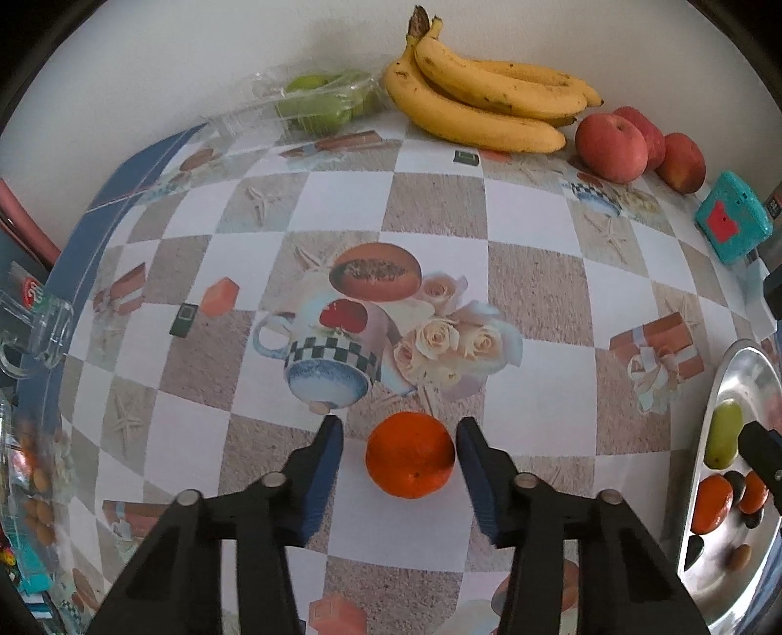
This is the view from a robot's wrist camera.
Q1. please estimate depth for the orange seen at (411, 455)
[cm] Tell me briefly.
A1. Maybe 10.9 cm.

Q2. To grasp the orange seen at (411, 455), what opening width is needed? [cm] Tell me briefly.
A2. 3.6 cm wide.

